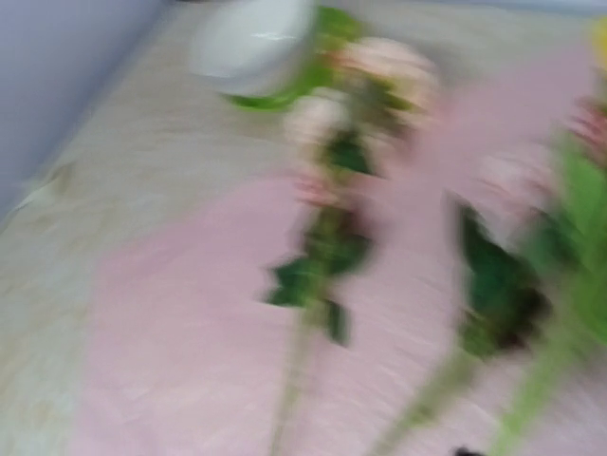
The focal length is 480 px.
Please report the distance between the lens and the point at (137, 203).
492 mm
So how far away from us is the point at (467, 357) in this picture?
269 mm
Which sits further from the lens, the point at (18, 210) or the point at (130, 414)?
the point at (18, 210)
